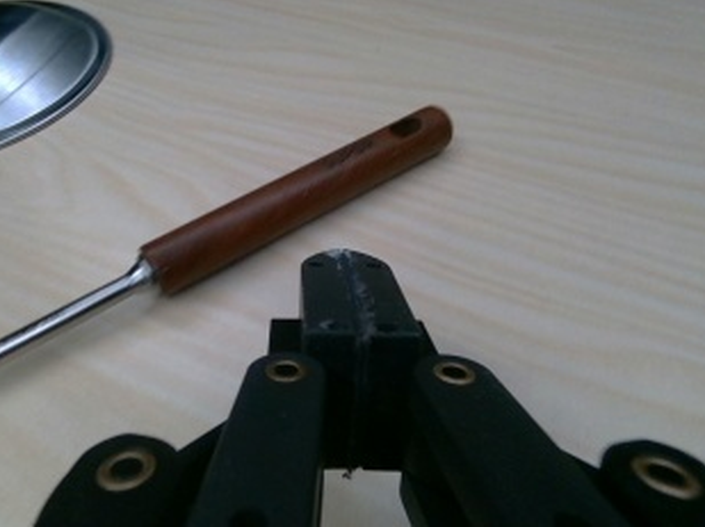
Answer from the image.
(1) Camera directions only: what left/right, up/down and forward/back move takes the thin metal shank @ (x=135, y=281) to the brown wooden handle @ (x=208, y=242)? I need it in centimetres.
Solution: right: 2, up: 1 and forward: 0
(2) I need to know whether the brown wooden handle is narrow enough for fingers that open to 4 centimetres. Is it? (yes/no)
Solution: Yes.
